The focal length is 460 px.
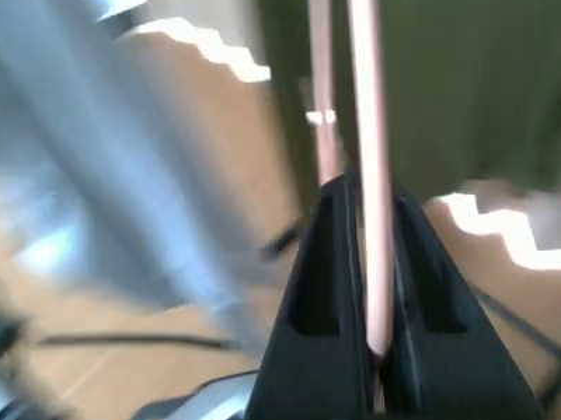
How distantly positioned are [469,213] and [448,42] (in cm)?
73.7

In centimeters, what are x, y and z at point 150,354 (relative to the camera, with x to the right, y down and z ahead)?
(-32.8, 37.2, 120.4)

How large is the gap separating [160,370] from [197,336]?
0.392 feet

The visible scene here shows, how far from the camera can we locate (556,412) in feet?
2.963

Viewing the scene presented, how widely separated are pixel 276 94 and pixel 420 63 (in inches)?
7.47

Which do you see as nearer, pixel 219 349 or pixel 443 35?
pixel 443 35

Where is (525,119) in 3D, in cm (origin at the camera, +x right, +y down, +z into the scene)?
(33.9, -12.6, 59.9)

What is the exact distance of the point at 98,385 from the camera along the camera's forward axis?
1.200 meters

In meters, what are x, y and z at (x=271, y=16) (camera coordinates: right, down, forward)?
(-0.009, -0.219, 0.519)

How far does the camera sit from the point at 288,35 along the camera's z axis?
53.3 centimetres

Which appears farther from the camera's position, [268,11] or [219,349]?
[219,349]

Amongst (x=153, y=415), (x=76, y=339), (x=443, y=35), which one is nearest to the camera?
(x=443, y=35)

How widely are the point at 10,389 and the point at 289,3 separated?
0.461 m

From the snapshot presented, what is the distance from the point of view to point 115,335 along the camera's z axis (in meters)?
1.250

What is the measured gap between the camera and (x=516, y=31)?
0.494 metres

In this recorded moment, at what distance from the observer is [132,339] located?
1234 mm

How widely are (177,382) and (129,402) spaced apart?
125 mm

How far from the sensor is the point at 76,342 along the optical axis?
1.266m

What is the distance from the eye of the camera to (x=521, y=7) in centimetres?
47.2

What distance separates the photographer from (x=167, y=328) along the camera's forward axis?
1221 mm

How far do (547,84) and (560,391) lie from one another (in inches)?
27.83

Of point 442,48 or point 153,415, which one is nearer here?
point 442,48

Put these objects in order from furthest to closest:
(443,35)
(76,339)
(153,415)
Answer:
(76,339)
(153,415)
(443,35)
